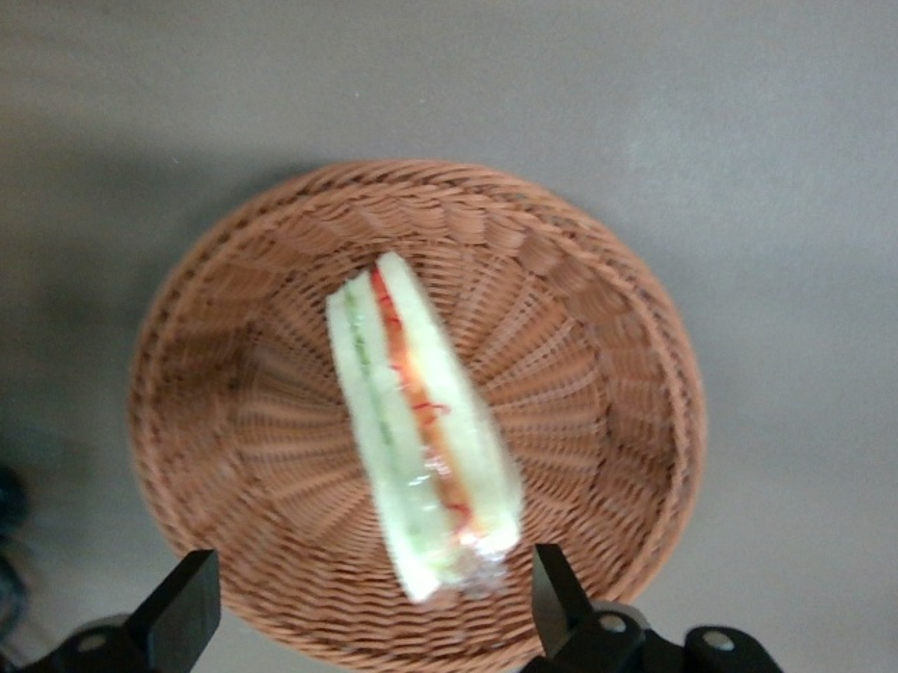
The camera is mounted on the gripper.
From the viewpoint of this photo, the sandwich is 9 inches away.
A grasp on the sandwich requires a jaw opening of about 2 inches.
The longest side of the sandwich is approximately 6 inches.
